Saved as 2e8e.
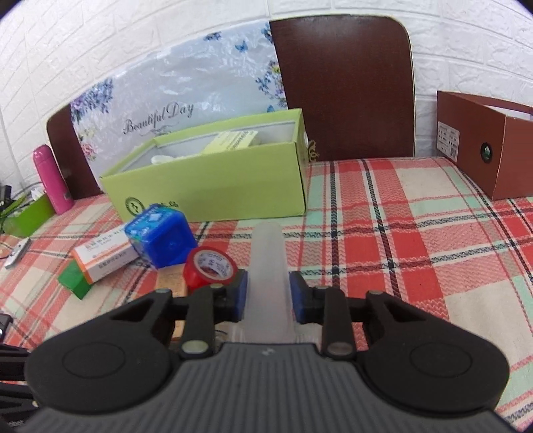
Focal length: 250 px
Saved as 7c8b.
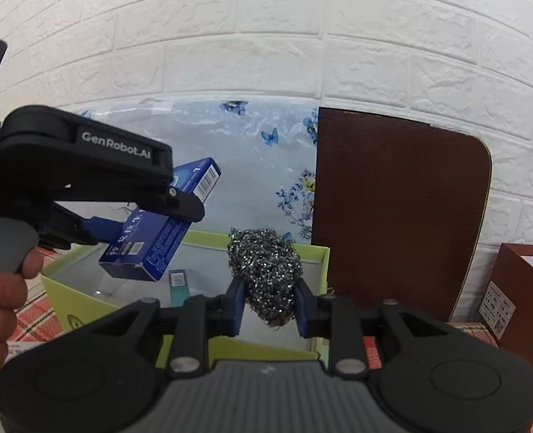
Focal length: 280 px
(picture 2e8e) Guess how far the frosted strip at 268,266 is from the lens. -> 13.5 cm.
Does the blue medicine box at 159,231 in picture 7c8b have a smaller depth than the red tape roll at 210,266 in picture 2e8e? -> Yes.
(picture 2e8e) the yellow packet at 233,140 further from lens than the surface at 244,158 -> Yes.
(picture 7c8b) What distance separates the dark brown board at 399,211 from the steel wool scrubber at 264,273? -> 21.6 cm.
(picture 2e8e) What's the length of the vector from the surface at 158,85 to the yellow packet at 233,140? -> 18.8 cm.
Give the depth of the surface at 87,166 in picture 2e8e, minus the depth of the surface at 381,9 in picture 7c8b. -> 24.5 cm.
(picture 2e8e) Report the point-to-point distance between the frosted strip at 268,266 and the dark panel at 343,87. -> 31.7 cm.
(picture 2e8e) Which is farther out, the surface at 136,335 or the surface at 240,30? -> The surface at 240,30.
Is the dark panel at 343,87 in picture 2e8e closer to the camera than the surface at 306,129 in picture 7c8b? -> No.
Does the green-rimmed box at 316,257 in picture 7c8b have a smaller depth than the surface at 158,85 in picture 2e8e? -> Yes.
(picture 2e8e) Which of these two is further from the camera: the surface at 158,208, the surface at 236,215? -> The surface at 236,215.
